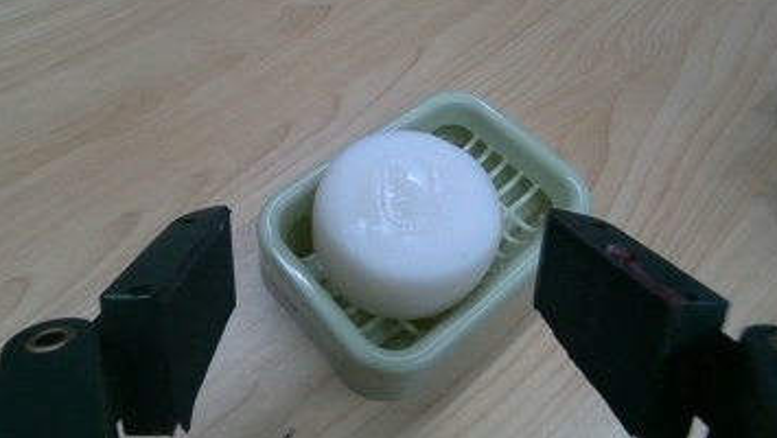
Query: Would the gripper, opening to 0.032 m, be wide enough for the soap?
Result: No.
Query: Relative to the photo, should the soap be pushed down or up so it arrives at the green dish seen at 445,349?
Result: Down.
